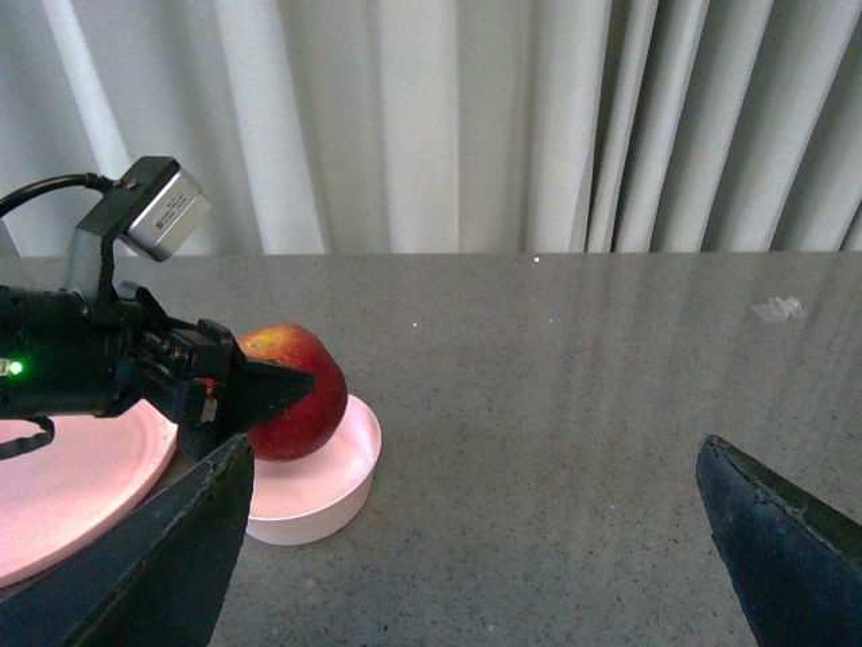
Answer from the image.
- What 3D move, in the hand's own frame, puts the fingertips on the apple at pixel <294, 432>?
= 94 mm left; 152 mm down; 180 mm forward
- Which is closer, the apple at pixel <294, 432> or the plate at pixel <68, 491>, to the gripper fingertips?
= apple
